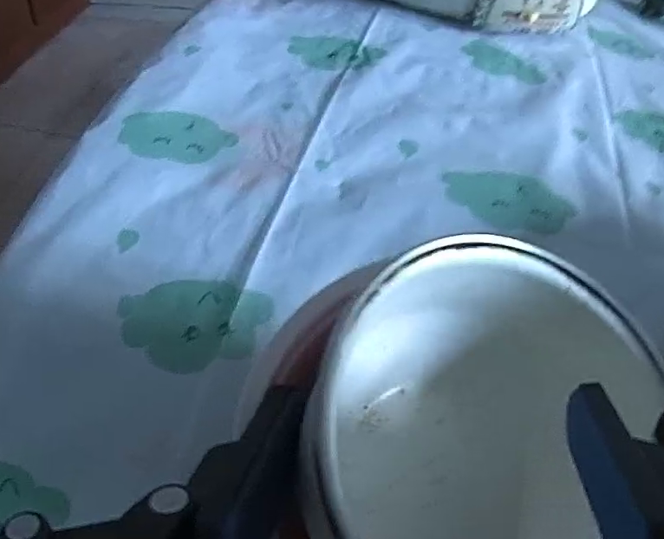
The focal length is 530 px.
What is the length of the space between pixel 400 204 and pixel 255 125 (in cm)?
9.8

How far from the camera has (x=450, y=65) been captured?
1.113 feet

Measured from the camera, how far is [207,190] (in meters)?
0.259

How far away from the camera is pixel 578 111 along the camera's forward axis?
317mm

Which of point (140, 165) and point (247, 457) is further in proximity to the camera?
point (140, 165)

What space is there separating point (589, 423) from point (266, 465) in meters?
0.062

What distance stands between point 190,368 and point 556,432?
13.7 centimetres

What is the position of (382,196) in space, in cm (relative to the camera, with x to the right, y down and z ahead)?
(2.5, -3.6, 25.9)

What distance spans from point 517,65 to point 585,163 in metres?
0.107

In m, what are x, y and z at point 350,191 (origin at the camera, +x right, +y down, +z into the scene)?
(0.009, -0.038, 0.261)

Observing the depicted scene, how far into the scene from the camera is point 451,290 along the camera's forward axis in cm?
13.5

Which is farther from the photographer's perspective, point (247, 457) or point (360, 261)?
point (360, 261)

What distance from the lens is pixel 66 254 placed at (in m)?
0.232

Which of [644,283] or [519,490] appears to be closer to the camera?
[519,490]

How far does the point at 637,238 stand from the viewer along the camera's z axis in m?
0.250

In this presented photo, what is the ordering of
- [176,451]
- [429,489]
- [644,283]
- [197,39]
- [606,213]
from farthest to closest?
[197,39]
[606,213]
[644,283]
[176,451]
[429,489]

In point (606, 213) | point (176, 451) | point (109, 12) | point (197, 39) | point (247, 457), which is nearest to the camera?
point (247, 457)

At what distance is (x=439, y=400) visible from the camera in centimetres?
13.7

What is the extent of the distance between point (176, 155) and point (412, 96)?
0.480ft

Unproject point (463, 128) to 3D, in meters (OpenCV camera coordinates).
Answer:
(0.075, -0.083, 0.297)

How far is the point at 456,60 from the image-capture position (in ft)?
1.132

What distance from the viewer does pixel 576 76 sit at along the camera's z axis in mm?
346

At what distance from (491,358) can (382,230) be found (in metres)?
0.118
